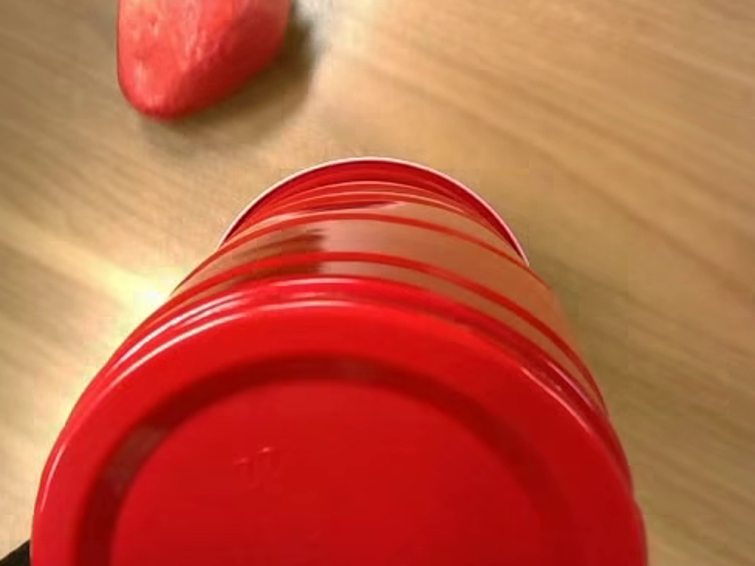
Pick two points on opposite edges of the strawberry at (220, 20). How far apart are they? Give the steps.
Real size ≈ 6.2 cm
Opposite edges: (118, 20), (290, 20)
Size in the image = 290 - 118 = 172 px
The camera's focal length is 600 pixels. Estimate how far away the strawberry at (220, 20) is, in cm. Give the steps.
Distance from the camera = focal length * real size / size in the image = 600 * 6.2 / 172 = 21.6 cm
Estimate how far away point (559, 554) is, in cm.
5.8
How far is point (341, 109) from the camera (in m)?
0.241
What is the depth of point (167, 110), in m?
0.224
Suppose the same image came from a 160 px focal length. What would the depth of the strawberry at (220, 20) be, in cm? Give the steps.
Distance from the camera = focal length * real size / size in the image = 160 * 6.2 / 172 = 5.8 cm
